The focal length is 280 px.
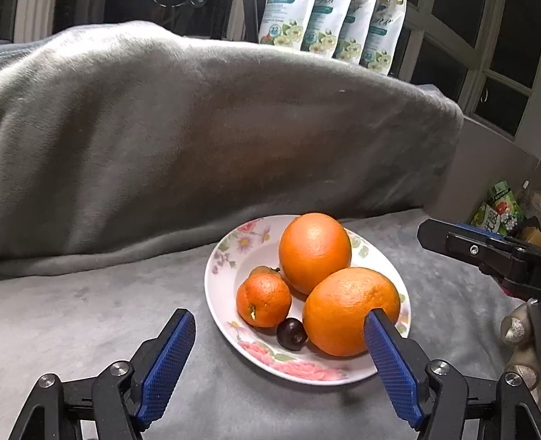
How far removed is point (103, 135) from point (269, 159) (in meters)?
0.153

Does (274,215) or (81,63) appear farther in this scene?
(274,215)

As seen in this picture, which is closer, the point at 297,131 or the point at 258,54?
the point at 258,54

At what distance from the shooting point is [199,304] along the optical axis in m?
0.219

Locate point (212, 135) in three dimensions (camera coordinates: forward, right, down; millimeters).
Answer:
(218, -48, -70)

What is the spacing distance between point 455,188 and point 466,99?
153.5 centimetres

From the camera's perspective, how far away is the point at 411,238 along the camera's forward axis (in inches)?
13.63

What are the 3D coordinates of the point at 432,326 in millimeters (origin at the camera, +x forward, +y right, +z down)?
(230, 164, 106)

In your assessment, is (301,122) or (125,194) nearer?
(125,194)

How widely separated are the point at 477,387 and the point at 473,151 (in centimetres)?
54.6

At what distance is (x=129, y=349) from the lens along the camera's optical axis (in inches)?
6.74

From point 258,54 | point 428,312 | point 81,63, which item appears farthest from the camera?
point 428,312

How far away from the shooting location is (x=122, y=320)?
0.190m

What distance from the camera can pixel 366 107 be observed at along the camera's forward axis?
270 mm

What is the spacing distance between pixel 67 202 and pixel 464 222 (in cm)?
82.7

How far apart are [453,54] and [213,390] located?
1.878 meters

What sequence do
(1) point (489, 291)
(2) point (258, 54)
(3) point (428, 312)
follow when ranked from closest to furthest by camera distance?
(2) point (258, 54) → (3) point (428, 312) → (1) point (489, 291)

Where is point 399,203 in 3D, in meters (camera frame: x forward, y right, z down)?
(0.392, 0.197, -0.028)

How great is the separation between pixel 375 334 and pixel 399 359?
0.023 metres

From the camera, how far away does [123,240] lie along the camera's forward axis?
0.245m

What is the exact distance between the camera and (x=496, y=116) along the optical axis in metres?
1.301

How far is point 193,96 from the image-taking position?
0.189 metres

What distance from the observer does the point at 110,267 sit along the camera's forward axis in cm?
23.1
